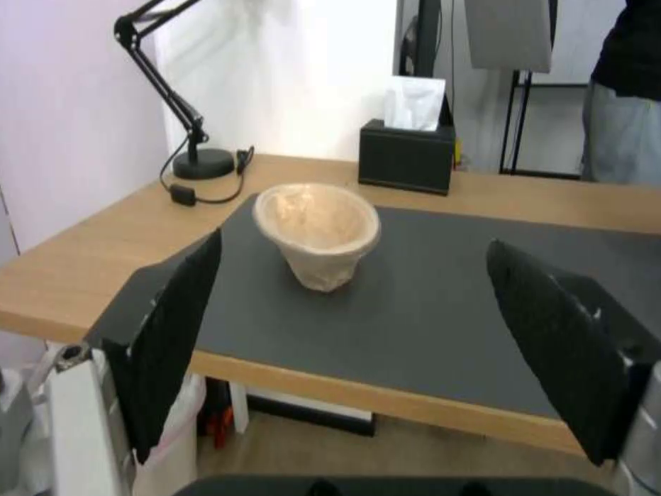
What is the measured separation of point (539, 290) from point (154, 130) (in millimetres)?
1156

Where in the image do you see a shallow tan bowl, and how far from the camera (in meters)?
(316, 231), 0.522 meters

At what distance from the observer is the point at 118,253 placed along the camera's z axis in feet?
1.712

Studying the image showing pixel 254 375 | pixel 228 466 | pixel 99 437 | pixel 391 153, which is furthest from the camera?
pixel 228 466

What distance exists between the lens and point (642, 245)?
55.9cm

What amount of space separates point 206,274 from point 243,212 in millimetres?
533

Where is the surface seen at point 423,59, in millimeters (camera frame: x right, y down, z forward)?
(258, -392, 960)

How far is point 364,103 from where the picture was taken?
0.890 meters

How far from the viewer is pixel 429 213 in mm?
650

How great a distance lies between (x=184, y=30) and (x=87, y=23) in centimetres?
22.6

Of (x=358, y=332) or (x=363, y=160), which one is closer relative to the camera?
(x=358, y=332)

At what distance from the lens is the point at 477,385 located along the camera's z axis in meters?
0.334

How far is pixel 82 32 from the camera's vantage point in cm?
84.2

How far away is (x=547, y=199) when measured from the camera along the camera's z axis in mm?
726

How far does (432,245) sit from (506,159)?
2.665 m

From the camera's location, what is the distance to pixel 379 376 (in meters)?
0.343

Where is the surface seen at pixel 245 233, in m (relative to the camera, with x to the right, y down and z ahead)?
(-0.141, -0.018, 0.573)

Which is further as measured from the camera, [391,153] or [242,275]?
[391,153]
